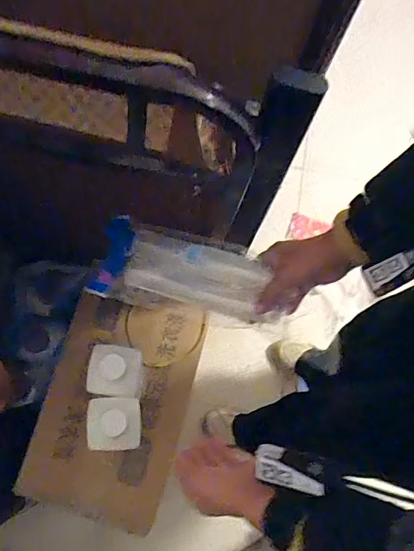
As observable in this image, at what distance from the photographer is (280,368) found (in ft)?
4.24

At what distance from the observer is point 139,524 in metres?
0.77

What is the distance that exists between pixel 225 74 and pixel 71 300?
61.4 cm

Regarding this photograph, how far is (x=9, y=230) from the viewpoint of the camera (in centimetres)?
92.9

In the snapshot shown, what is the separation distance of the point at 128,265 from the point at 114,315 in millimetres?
288

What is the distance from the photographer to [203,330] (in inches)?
34.43

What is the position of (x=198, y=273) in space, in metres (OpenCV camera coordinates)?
(-0.012, -0.001, 0.585)

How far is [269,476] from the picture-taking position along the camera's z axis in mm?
390

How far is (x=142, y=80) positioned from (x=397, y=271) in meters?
0.30

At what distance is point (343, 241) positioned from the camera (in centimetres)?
51.0

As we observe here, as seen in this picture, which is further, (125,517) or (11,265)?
(11,265)

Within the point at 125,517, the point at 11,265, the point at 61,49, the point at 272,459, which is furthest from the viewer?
the point at 11,265

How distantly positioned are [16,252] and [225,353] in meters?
0.65

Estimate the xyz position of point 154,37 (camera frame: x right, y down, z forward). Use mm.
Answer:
(-58, -255, 503)

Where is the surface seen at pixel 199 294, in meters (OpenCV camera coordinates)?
(-0.011, 0.027, 0.586)

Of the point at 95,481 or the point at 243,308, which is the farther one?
the point at 95,481

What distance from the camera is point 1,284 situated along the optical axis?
0.94 meters

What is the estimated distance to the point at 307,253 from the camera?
0.53 m

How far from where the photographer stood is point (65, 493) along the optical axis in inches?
30.16

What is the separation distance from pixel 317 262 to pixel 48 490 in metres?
0.64

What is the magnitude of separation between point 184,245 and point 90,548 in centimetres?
100.2

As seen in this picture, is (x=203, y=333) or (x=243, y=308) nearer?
(x=243, y=308)

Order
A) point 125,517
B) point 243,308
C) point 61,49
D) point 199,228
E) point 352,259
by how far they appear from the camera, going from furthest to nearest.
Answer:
point 125,517, point 199,228, point 243,308, point 352,259, point 61,49
